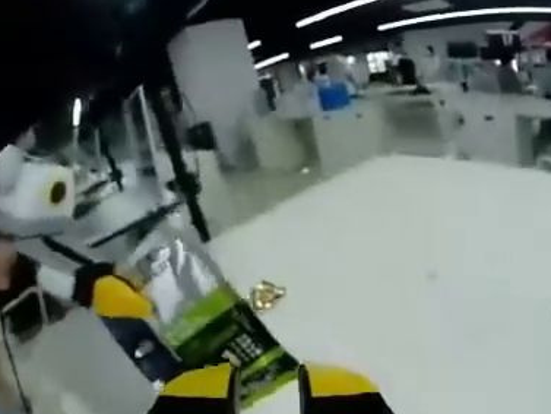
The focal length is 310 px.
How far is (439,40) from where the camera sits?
11.858 ft

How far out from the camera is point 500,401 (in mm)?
193

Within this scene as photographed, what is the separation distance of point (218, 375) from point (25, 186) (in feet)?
0.790

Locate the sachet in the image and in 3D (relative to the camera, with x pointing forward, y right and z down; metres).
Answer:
[215, 328], at (0.219, -0.046, 0.092)

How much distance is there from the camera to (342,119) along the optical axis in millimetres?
2663

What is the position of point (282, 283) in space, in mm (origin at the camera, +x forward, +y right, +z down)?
(491, 12, 123)

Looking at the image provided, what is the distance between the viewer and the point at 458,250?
1.445 feet

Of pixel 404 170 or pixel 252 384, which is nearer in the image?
pixel 252 384

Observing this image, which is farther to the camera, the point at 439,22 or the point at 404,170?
the point at 439,22

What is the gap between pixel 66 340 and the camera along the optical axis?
44.5 centimetres

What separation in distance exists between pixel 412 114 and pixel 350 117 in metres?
0.933

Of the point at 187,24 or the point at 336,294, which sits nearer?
the point at 336,294

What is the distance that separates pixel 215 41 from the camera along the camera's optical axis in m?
4.113

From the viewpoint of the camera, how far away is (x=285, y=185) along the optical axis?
3418 millimetres

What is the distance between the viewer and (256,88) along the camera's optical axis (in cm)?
446.1

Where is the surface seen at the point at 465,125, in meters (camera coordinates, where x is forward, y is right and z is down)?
(1.827, 1.323, -0.596)

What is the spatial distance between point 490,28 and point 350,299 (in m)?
4.779

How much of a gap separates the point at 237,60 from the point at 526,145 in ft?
12.962
